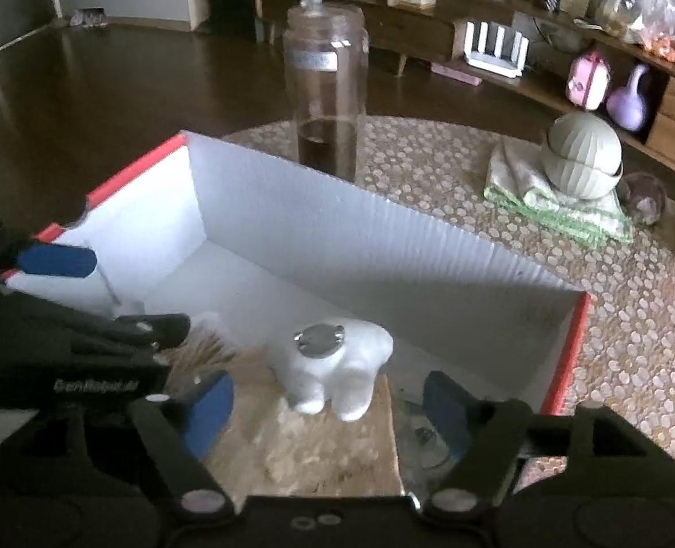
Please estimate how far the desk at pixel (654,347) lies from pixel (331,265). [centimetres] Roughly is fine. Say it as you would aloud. twenty-eight centimetres
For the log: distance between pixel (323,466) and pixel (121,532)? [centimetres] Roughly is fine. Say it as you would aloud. ten centimetres
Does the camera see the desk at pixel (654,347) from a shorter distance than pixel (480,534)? no
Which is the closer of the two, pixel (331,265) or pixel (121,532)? pixel (121,532)
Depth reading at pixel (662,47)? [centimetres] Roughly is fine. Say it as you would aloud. one hundred centimetres
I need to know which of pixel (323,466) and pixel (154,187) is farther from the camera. pixel (154,187)
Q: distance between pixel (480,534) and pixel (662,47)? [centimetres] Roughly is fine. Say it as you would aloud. one hundred sixty-eight centimetres
